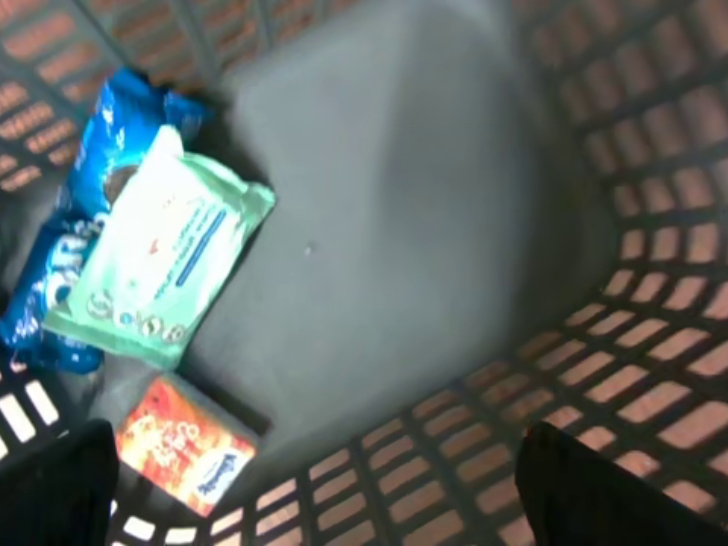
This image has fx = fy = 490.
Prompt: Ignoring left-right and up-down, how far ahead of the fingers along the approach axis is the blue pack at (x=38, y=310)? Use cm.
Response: About 17.7 cm, forward only.

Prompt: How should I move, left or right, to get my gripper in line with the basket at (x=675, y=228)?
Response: That's right.

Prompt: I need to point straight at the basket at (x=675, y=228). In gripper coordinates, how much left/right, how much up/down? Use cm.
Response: Aligning the claw with the basket at (x=675, y=228) in the end effector's frame takes 20.8 cm to the right and 2.8 cm down.

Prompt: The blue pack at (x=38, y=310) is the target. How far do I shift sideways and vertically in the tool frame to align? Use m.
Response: Move the gripper 0.161 m to the left and 0.074 m down.

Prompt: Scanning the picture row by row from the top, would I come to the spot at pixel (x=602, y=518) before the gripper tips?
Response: No.

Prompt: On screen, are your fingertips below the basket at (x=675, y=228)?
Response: Yes.

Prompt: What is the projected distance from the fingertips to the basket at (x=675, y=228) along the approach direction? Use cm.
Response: Close to 19.3 cm.

